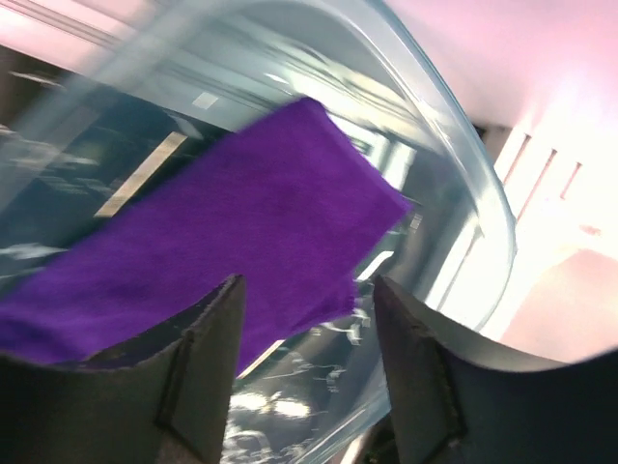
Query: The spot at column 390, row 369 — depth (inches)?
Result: From the lens, the spot at column 390, row 369 is about 4.6 in away.
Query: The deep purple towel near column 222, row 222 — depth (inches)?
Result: From the lens, the deep purple towel near column 222, row 222 is about 9.6 in away.
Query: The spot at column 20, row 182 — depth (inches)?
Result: From the lens, the spot at column 20, row 182 is about 9.1 in away.
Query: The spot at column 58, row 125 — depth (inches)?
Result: From the lens, the spot at column 58, row 125 is about 8.9 in away.
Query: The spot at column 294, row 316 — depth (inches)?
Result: From the lens, the spot at column 294, row 316 is about 11.2 in away.
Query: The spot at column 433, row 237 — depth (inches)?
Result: From the lens, the spot at column 433, row 237 is about 12.3 in away.
